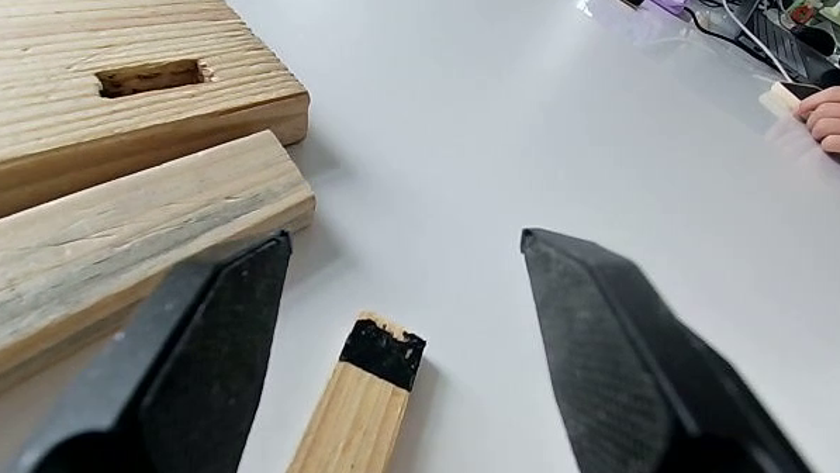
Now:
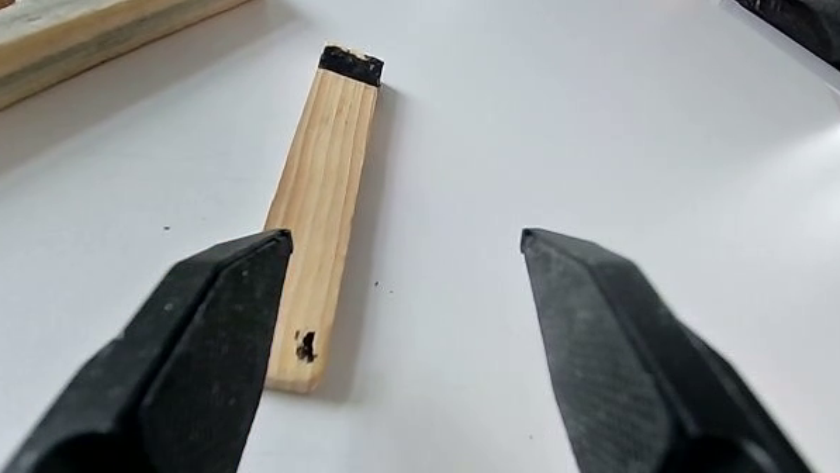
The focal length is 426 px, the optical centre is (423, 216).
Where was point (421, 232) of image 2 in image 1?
out of view
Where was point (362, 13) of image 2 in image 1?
[418, 242]
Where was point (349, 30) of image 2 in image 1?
[398, 269]
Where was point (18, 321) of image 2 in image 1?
out of view
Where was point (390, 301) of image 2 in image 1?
out of view
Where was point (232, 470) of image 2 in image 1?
on the gripper
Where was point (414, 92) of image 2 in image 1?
[461, 369]
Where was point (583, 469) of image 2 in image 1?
on the gripper
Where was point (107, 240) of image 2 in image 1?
out of view
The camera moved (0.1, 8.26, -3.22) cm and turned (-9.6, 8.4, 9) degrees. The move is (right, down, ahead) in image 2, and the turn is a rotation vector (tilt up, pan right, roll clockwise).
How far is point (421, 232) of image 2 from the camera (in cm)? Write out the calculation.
Match in image 1: out of view, so can't triangulate
Depth ≈ 15.1 cm
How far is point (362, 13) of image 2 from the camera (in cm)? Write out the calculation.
Match in image 1: (418, 242)
Lens distortion: small
With the camera's turn undone = (418, 242) rotated by (9.6, -8.4, -9) degrees = (354, 176)
Disparity in y = 176 - 13 = 163 px
Pixels from centre = 176 - 216 = -40 px
Depth = (focal length × move down - pixels from centre × move ahead) / disparity = (426 × 8.26 - (-40) × (-3.22)) / 163 = (3518.76 - 128.8) / 163 = 3389.96 / 163 = 20.8 cm
